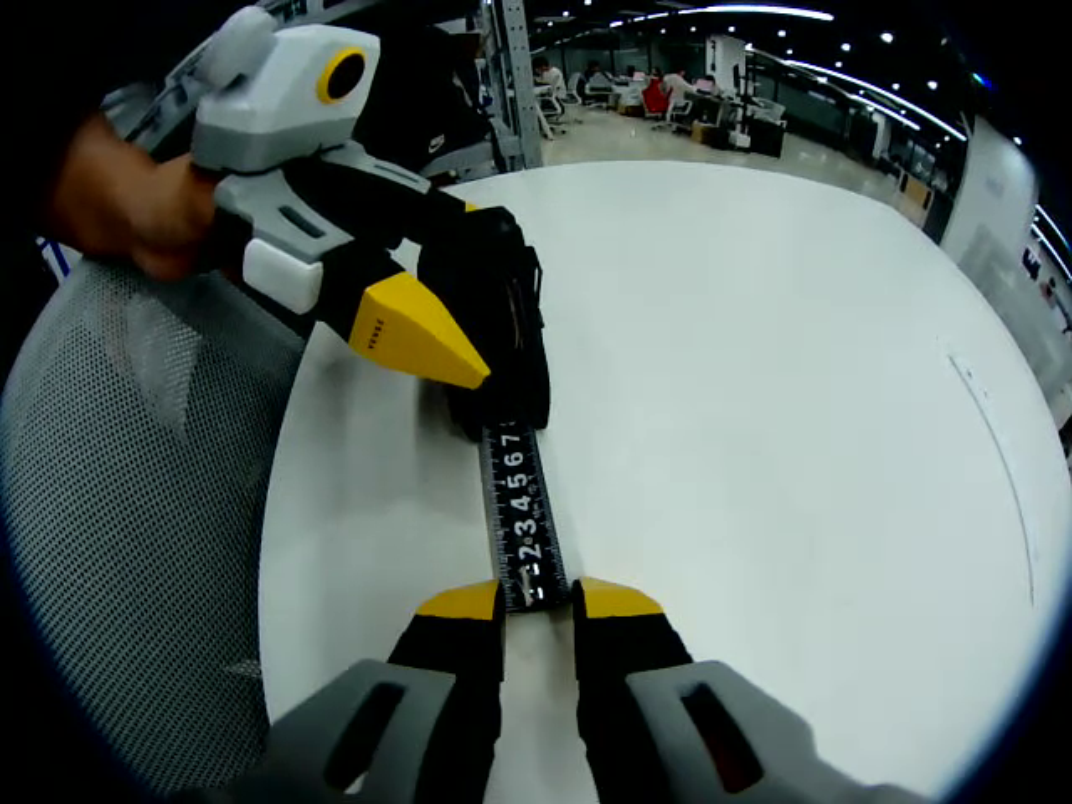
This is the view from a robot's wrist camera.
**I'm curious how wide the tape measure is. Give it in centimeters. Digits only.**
2.4

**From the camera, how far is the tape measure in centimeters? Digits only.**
11.4

